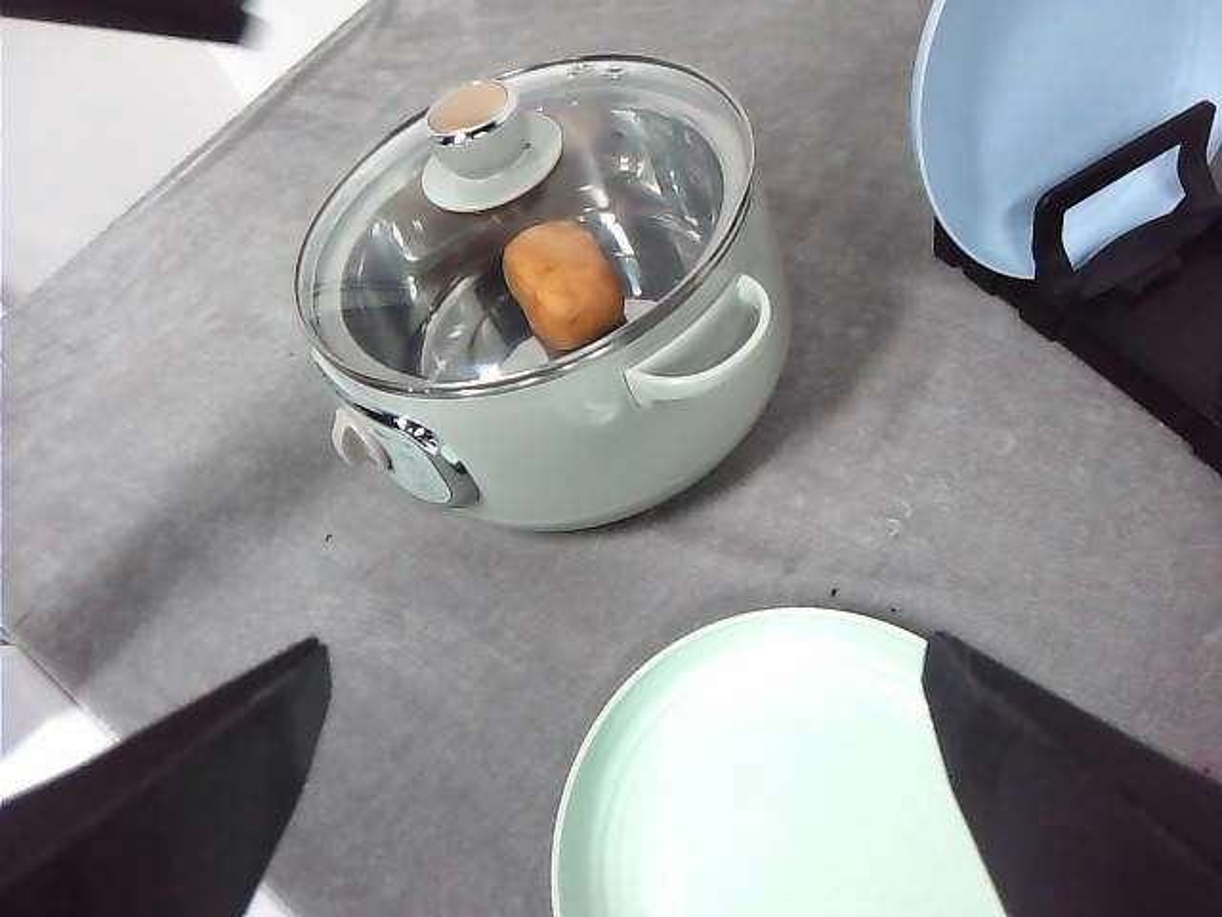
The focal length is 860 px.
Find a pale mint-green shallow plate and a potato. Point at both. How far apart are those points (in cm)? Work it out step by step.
Pale mint-green shallow plate: pixel (757, 774), depth ~ 36.9 cm
Potato: pixel (562, 281), depth ~ 44.9 cm
Gap across the image ~ 24.3 cm
Depth gap = 44.9 - 36.9 = 8.0 cm
Straight-line distance = sqrt(gap across the image**2 + depth gap**2) = sqrt(24.3**2 + 8.0**2) = 25.6 cm
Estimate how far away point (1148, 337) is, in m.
0.43
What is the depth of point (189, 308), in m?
0.70
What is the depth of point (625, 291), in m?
0.51
